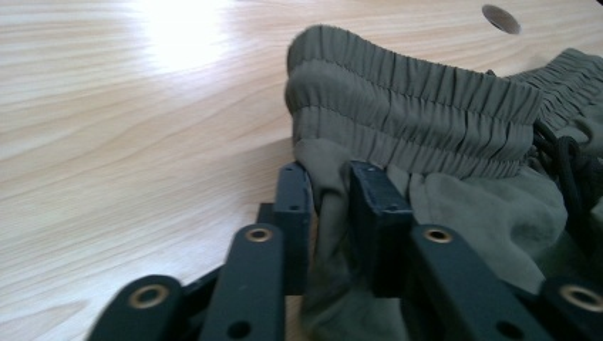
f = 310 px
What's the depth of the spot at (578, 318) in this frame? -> ~5.2 cm
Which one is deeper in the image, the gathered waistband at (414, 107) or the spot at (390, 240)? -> the gathered waistband at (414, 107)
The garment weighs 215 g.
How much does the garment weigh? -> The garment weighs 215 g.
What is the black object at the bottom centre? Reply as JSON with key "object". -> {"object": "gripper"}
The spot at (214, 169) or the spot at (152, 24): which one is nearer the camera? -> the spot at (214, 169)
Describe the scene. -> A black two-fingered gripper is holding a dark grey-green garment with a gathered elastic band and a dark cord. The garment lies on a light wood-grain surface. A bright reflection shows on the surface at the upper left, and there is a dark round spot near the upper right.
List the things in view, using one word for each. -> Garment, cord, gripper, table
